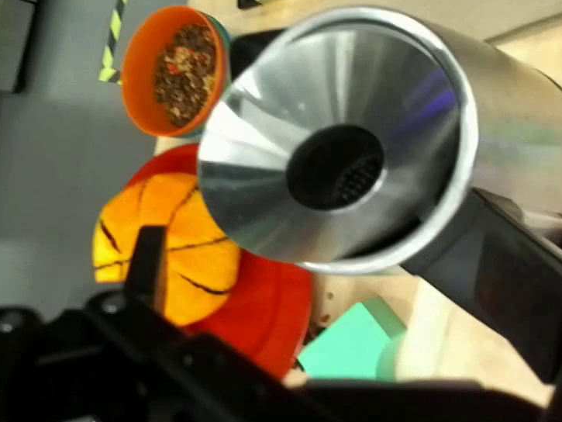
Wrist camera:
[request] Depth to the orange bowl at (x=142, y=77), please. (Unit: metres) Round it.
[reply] Approx. 0.54 metres
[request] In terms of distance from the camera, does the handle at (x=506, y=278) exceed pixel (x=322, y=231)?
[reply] No
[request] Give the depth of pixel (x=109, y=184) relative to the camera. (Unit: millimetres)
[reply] Approx. 2065 millimetres
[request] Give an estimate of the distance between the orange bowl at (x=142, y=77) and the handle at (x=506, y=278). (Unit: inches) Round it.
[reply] Approx. 18 inches
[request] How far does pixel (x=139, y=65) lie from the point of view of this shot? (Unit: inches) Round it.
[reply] Approx. 21 inches
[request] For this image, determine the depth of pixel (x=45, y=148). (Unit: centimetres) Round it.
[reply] Approx. 229 centimetres
